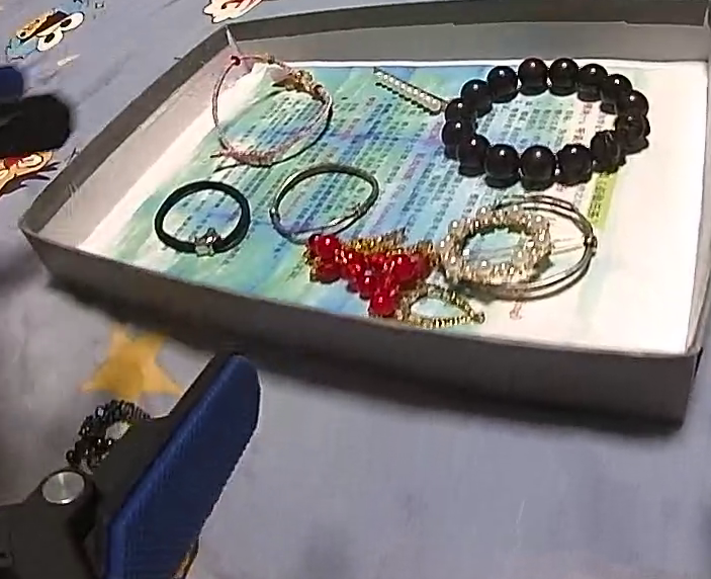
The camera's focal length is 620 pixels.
Q: Work out how far the surface at (x=155, y=138) is from the camera's viewpoint. Roughly is fine.
A: 342 mm from the camera.
Q: What distance separates the surface at (x=571, y=217) from the camera? Roughly is fine.
A: Somewhere near 211 mm.
Q: Checking: how far is the surface at (x=296, y=550) from my camera right now? Roughly is fine.
A: Estimated at 177 mm.
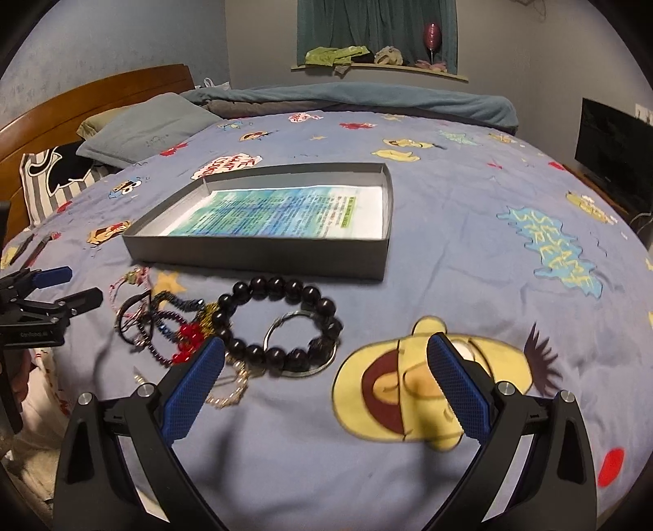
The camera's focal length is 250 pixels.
Q: Work out how far the surface at (x=282, y=219) is from the camera's viewpoint. Roughly is fine.
A: 278 mm from the camera.
Q: What distance separates the surface at (x=270, y=433) from the camera? Roughly is fine.
A: Somewhere near 122 mm.
Q: Checking: how far is the surface at (x=174, y=250) from my camera right now? Roughly is fine.
A: Estimated at 214 mm.
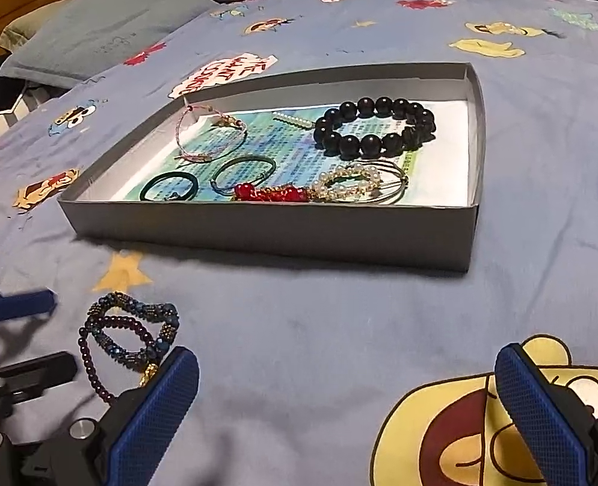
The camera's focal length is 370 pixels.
Q: Work out how far the surface at (x=424, y=475) is from the camera's viewpoint. Roughly is fine.
A: 103 mm from the camera.
Q: What distance separates the surface at (x=312, y=37) from the camera? Roughly is fine.
A: Somewhere near 544 mm.
Q: Checking: how far is the surface at (x=278, y=448) from my camera right now? Roughly is fine.
A: Estimated at 129 mm.
